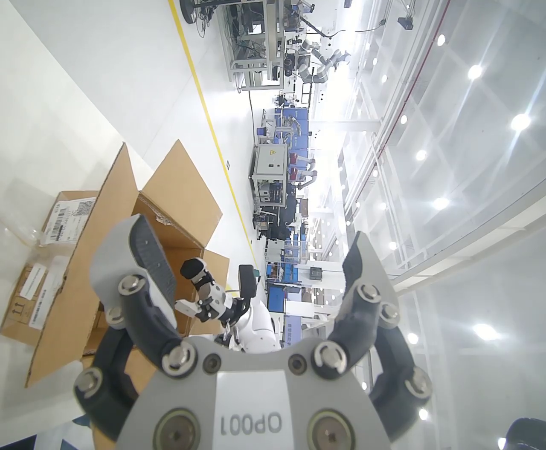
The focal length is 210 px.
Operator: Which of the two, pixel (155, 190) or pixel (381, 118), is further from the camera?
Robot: The more distant is pixel (381, 118).
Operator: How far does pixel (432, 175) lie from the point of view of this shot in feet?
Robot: It's 13.3 feet away.
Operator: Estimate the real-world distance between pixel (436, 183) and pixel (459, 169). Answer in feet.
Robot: Somewhere around 1.9 feet.
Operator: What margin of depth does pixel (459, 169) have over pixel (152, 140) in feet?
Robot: Roughly 6.3 feet.
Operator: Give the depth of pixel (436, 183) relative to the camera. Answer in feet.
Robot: 13.0 feet or so.
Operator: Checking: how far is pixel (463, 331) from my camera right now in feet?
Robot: Estimated at 10.8 feet.
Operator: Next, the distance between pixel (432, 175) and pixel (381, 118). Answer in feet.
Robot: About 8.7 feet, straight-line.
